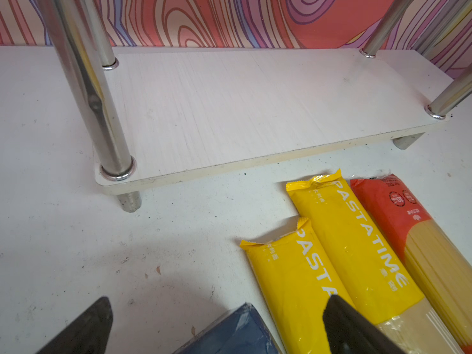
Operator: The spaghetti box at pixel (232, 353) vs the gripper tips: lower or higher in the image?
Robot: In the image, the spaghetti box at pixel (232, 353) appears lower than the gripper tips.
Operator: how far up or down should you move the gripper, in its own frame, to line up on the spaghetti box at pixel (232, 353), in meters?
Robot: Shift 0.056 m down.
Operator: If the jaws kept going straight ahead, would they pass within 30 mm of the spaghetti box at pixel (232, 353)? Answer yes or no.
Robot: No.
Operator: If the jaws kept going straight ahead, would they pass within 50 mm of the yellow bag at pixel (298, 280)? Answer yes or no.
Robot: No.
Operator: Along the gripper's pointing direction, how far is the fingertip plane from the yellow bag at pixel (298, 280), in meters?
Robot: 0.086 m from the fingertips.
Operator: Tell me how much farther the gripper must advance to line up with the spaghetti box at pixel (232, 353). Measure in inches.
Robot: Around 0.5 in forward.
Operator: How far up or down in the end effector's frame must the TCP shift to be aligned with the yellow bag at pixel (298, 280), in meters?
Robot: You'd move 0.080 m down.
